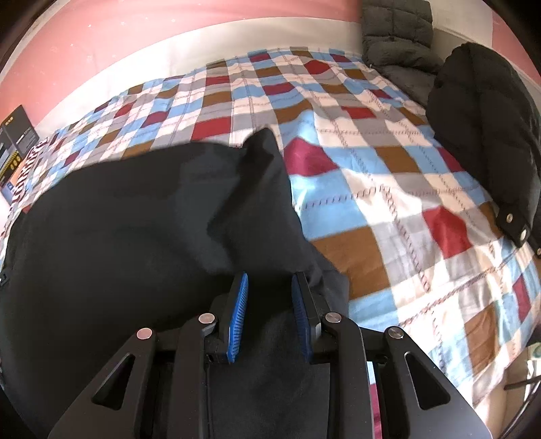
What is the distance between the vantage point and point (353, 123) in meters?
0.34

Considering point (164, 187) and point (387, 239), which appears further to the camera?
point (387, 239)

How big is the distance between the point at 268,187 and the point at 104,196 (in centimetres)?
14.9

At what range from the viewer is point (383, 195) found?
0.24 metres

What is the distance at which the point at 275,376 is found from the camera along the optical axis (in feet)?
0.32

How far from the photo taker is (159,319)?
0.11m

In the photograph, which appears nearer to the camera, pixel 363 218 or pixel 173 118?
pixel 363 218

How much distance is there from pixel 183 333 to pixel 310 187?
219 millimetres

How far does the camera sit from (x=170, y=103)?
0.43 metres

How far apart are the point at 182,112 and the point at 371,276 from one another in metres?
0.48

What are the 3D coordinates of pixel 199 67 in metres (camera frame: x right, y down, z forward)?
(-0.251, -0.583, 0.562)

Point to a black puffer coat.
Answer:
(490, 134)

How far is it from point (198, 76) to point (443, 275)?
2.520 feet

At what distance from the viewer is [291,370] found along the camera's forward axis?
0.10 metres

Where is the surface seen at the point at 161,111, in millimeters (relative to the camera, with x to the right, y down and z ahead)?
(-269, -293, 416)

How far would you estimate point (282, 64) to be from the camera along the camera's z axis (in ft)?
1.70

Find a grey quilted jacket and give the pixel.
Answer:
(399,36)

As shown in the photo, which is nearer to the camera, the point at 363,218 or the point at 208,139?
the point at 363,218

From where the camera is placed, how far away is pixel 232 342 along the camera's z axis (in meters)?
0.07
